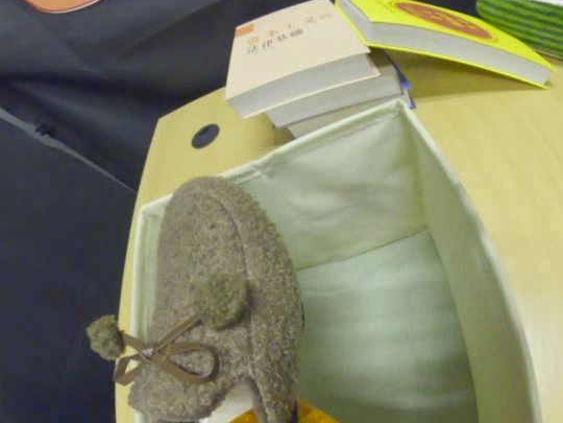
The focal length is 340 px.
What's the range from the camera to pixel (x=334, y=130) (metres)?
Approximately 0.191 meters

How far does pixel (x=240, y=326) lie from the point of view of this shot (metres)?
Approximately 0.117 meters

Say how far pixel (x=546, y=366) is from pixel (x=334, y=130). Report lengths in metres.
Approximately 0.268 meters

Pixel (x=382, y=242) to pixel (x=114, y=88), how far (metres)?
Approximately 0.689 meters

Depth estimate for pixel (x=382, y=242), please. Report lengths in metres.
Approximately 0.310 meters

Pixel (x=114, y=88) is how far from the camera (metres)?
Approximately 0.665 meters

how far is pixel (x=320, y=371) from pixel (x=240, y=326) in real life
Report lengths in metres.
Approximately 0.200 meters

